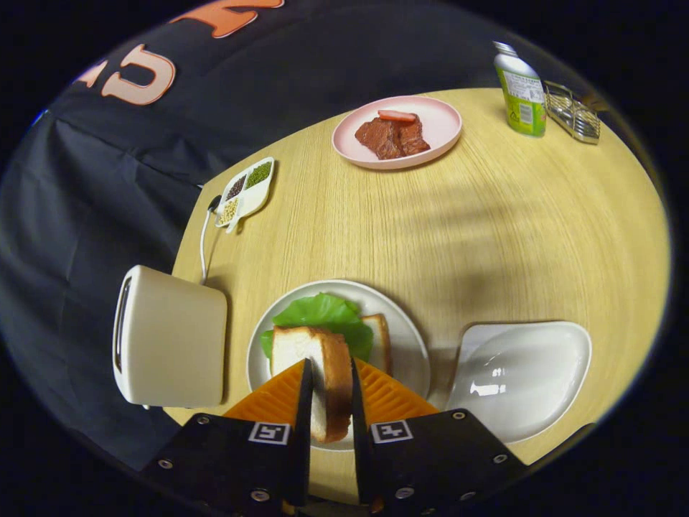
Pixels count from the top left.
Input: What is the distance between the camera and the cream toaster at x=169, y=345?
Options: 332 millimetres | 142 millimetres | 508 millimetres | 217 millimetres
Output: 217 millimetres
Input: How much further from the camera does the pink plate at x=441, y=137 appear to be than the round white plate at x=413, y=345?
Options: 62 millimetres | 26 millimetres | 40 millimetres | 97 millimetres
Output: 97 millimetres
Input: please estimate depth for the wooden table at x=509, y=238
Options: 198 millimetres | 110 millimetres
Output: 198 millimetres
